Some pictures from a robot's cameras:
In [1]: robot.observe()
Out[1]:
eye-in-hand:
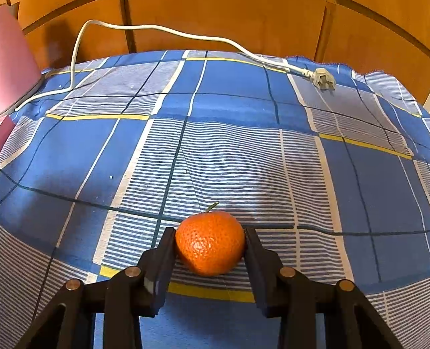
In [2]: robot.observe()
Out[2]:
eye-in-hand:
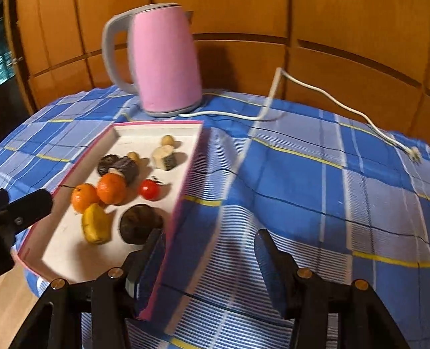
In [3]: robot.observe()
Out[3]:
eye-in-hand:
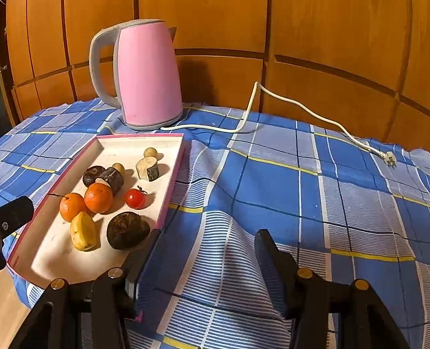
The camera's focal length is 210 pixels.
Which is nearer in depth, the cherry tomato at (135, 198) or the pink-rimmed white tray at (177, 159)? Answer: cherry tomato
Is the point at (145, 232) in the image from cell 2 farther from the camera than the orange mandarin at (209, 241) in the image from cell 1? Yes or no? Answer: yes
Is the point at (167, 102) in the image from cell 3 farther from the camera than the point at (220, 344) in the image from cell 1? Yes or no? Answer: yes
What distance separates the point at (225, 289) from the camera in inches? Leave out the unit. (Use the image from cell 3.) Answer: 6.7
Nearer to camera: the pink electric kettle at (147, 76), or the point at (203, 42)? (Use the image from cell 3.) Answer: pink electric kettle at (147, 76)
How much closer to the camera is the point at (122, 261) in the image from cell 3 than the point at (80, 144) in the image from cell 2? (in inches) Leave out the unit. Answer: 7.1
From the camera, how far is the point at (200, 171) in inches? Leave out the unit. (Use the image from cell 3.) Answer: 11.3
